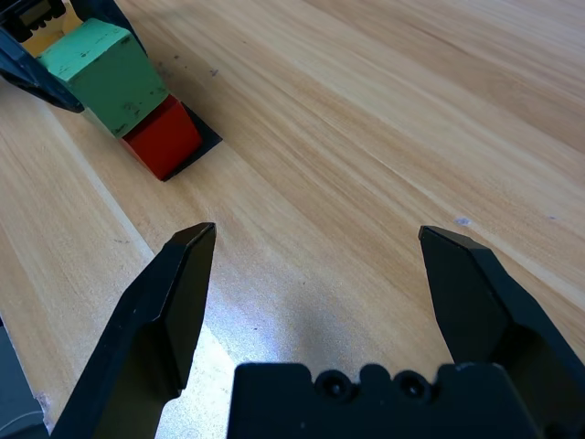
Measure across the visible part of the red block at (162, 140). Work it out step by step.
True span ≈ 4.1 cm
Edges: (142, 160), (189, 116)
Span in the image = √((189 − 142)² + (160 − 116)²) = 64 px
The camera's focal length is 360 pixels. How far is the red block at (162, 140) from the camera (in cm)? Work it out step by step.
Depth = focal length × true span / span in the image = 360 × 4.1 / 64 = 23.1 cm
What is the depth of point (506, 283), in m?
0.089
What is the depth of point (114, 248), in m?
0.225
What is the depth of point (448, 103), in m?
0.238
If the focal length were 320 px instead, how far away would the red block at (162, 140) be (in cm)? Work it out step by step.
Depth = focal length × true span / span in the image = 320 × 4.1 / 64 = 20.5 cm
